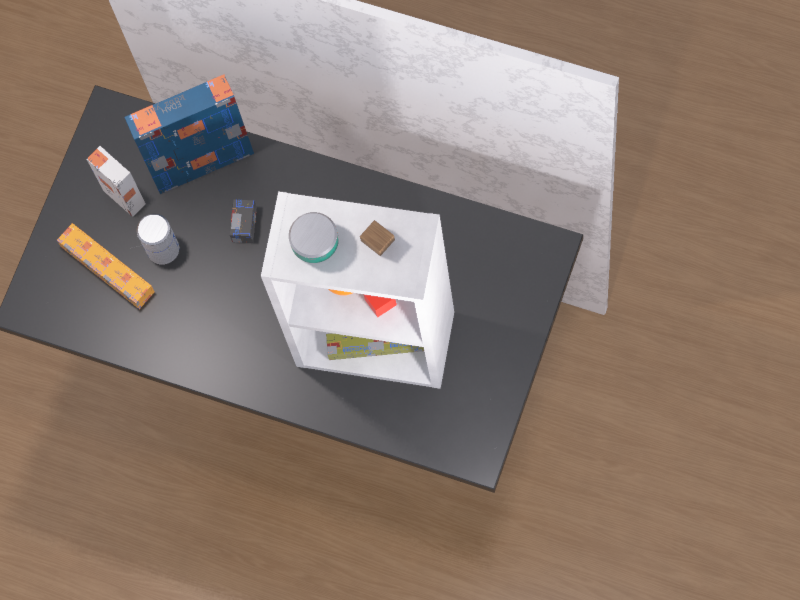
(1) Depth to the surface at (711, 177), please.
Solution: 5.48 m.
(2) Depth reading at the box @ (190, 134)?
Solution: 4.36 m.
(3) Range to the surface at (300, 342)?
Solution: 4.32 m.
